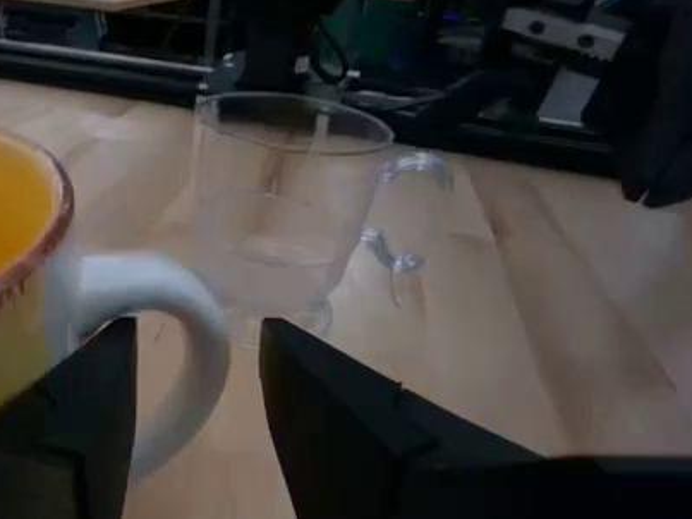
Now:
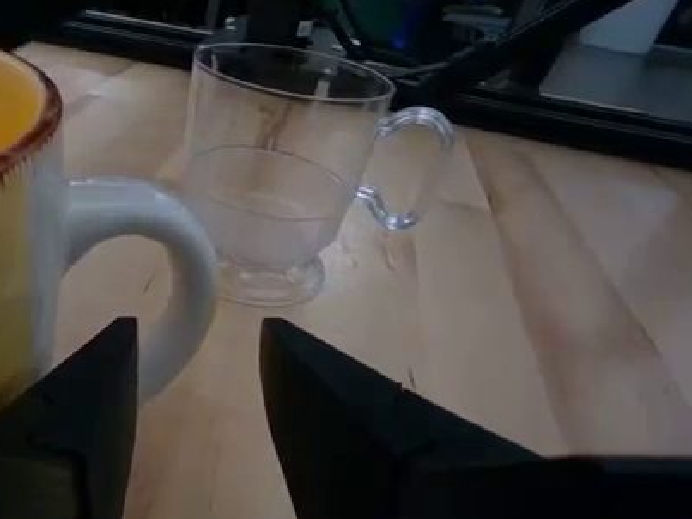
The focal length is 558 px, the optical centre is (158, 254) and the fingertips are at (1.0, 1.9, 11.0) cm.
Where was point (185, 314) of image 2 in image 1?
[199, 385]
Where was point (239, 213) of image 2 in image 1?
[246, 260]
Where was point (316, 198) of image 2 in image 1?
[322, 243]
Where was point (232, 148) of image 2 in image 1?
[236, 195]
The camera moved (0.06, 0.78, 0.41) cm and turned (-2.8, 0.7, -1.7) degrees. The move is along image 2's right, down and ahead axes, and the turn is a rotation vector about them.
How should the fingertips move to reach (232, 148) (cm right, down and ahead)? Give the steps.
In image 1: (236, 195)
Lens distortion: small
Without the rotation = (236, 195) rotated by (2.8, -0.7, 1.7) degrees = (232, 170)
Parallax in y = 170 − 148 = 22 px
Pixels from centre = 170 − 254 = -84 px
Depth = (focal length × move down − pixels from centre × move ahead) ÷ parallax = (558 × 0.78 − (-84) × 0.41) ÷ 22 = (435.24 − (-34.44)) ÷ 22 = 469.68 ÷ 22 = 21.3 cm
Right of the camera = (x − centre x) × depth ÷ focal length = (232 − 158) × 21.3 ÷ 558 = 2.8 cm
Down from the camera = (y − centre y) × depth ÷ focal length = (148 − 254) × 21.3 ÷ 558 = -4.0 cm
Offset = (right, down, depth) − fingertips = (2.8, -4.0, 21.3) − (1.0, 1.9, 11.0) = (1.8, -5.9, 10.3) cm
Between the fingers? no
